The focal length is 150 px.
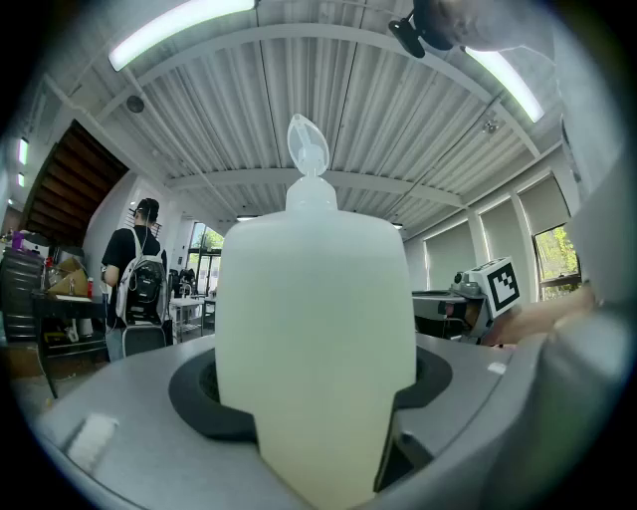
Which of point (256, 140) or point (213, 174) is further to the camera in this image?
point (213, 174)

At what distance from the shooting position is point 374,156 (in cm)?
176.1

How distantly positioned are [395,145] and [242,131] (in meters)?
1.87

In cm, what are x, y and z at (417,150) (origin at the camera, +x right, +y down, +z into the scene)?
(128.7, -135.6, 154.2)

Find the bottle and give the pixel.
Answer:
(317, 330)

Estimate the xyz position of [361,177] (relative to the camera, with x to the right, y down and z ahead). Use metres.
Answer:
(0.640, -1.157, 2.100)

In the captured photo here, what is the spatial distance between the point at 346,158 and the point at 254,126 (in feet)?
4.07

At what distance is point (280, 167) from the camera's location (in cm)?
200.8

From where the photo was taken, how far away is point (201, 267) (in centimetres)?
644.5

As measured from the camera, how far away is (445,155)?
146.5 centimetres

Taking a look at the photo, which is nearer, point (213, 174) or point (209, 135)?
point (209, 135)

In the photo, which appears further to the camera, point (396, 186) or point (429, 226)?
point (429, 226)

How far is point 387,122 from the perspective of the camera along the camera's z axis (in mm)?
1235

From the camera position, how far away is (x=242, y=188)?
7.992 feet

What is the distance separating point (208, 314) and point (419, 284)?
598.9cm

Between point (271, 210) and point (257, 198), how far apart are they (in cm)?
53.3

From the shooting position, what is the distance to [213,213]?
10.702ft

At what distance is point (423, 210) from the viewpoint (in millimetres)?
2968
